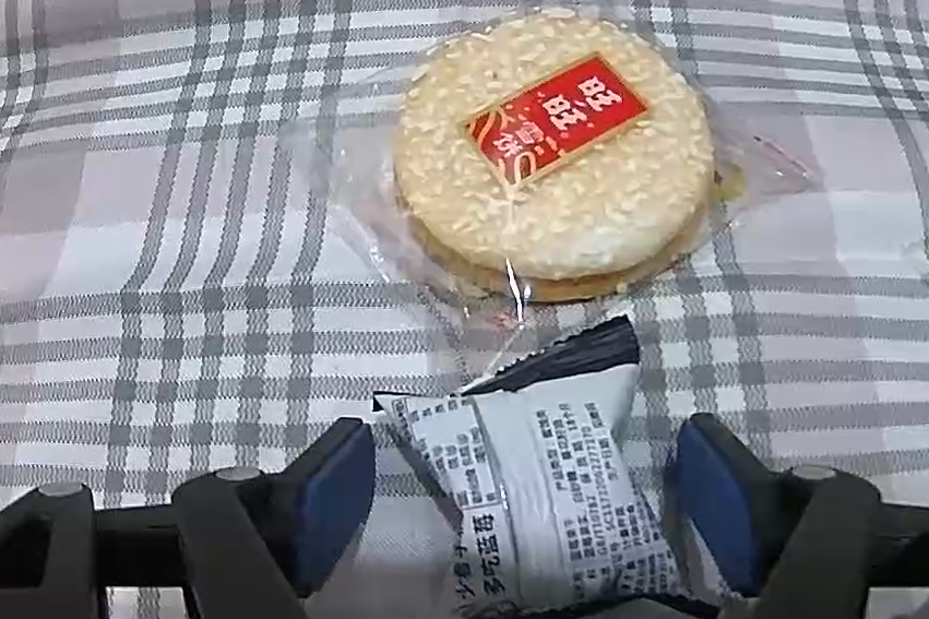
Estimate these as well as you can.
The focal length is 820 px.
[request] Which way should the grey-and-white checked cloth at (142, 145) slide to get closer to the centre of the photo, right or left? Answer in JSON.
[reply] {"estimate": "right"}
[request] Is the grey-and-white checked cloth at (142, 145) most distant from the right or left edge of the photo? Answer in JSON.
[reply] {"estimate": "right"}
